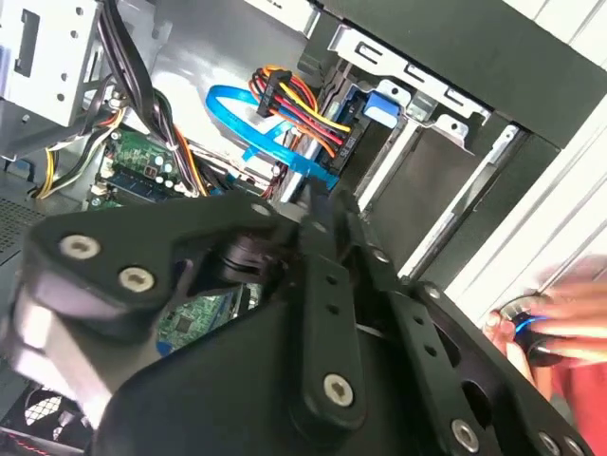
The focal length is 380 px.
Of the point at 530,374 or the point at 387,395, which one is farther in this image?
the point at 530,374

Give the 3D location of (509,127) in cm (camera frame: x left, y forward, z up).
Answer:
(-10.0, 18.0, 4.7)

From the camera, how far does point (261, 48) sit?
317 millimetres

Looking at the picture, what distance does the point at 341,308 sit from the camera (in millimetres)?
83

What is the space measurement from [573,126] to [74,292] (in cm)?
20.6

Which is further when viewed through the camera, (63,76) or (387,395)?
(63,76)

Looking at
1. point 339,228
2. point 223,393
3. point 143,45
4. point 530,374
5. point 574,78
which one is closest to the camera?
point 223,393

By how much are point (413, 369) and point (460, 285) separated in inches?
15.21

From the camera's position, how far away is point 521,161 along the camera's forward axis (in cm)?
18.1

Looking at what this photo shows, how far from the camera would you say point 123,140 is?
1.101 feet

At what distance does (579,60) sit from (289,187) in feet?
0.481

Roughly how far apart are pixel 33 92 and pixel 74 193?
0.703 ft

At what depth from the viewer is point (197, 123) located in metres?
0.346

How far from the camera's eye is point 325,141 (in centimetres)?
19.5

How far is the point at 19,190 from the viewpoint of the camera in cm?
34.7

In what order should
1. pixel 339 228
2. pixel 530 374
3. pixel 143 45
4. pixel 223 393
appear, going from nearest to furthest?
pixel 223 393 → pixel 339 228 → pixel 143 45 → pixel 530 374

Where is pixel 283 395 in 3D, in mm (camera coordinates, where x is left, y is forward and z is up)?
(3, 65, -29)

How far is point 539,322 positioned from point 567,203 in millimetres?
128

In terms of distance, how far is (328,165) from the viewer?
0.656 feet

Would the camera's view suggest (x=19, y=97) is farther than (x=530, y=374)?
No

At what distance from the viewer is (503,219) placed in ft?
0.637

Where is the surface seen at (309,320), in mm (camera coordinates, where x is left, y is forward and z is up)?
(-2, 75, -19)

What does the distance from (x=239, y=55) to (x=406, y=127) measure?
0.191 metres
